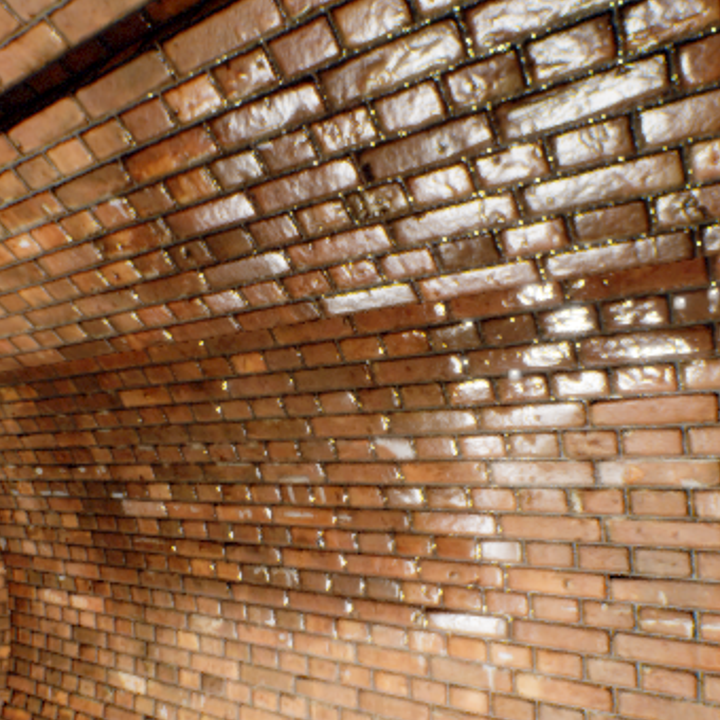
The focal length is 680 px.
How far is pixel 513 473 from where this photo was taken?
6.96 ft

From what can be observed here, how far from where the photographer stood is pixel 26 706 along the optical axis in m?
3.56

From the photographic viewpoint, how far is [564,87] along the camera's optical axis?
1.38 meters

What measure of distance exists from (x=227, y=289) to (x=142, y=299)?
1.16 ft

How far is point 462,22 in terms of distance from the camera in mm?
1348

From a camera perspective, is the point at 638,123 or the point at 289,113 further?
the point at 289,113

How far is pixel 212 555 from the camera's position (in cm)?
289

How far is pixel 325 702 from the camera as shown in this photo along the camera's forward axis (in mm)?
2591

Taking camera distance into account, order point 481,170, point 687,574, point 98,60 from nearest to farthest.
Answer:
point 481,170, point 98,60, point 687,574

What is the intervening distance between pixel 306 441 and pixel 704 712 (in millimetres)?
1488

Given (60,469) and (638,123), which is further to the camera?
(60,469)

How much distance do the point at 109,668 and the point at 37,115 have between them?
108 inches

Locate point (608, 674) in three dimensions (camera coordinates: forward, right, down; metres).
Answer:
(2.07, 0.77, 0.98)

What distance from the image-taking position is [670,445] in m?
1.88

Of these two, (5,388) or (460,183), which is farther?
(5,388)

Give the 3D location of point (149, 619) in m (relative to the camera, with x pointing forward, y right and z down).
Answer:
(3.15, -1.05, 1.30)

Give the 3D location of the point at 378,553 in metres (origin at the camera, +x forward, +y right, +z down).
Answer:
(2.45, 0.06, 0.72)

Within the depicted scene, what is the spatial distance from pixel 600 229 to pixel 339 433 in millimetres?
1133

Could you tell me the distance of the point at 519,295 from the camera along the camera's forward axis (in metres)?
1.87

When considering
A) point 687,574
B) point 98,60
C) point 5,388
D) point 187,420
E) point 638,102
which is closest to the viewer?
point 638,102

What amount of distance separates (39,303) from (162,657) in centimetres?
181

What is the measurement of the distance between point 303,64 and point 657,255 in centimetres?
84

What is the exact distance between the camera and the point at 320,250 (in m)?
1.84
